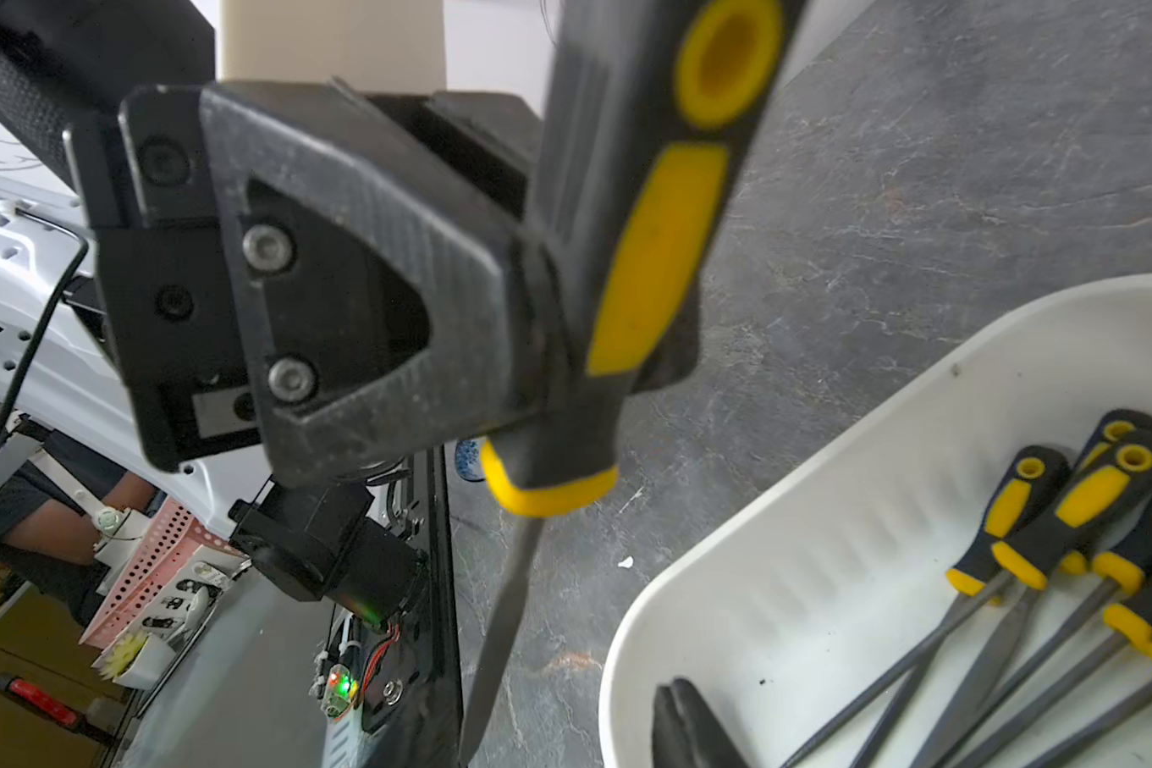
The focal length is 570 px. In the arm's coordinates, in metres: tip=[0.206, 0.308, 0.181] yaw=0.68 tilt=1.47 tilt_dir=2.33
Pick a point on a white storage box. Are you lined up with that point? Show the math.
White storage box: at (813, 588)
Going straight down, the gripper lands: below the picture
Gap right in the picture ≈ 0.017 m
Gap up in the picture ≈ 0.108 m
Picture right, in the arm's axes = (cos(yaw), sin(yaw)) = (cos(0.68), sin(0.68)) = (0.778, 0.629)
Picture up, in the arm's axes = (-sin(yaw), cos(yaw)) = (-0.629, 0.778)
Move = gap right · picture right + gap up · picture up = 0.017 · (0.778, 0.629) + 0.108 · (-0.629, 0.778) = (-0.055, 0.095) m
Target = tip + move = (0.206, 0.308) + (-0.055, 0.095) = (0.151, 0.403) m
Length of the move = √((-0.055)² + 0.095²) = 0.110 m
Lined up (within 0.02 m)? 0.110 ≥ 0.02, so no
